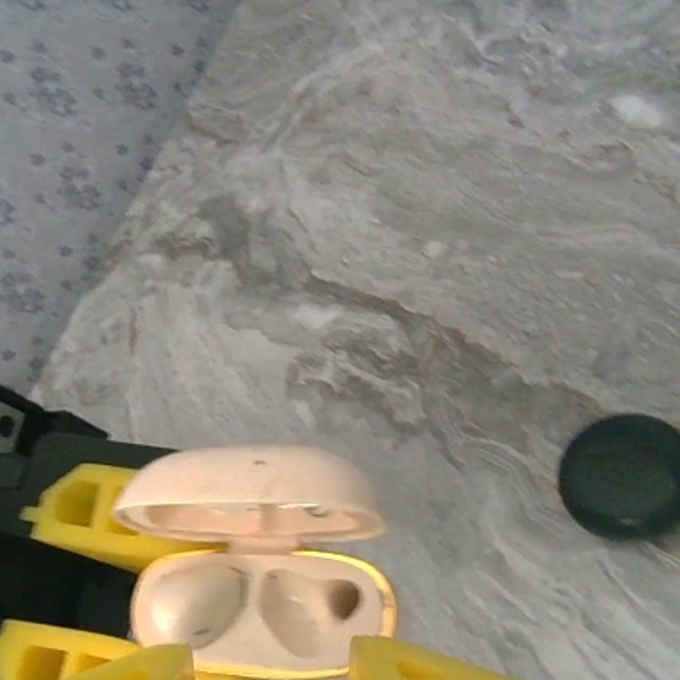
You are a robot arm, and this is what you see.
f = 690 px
Operator: Suppose the black round disc stays put and the lid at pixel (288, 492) is blown toward it. Would the lid drift to the right in the photo?
Robot: Yes.
Operator: In the camera view, is neither 'the gripper is right of the black round disc' nor 'the black round disc is left of the gripper' false?
Robot: No.
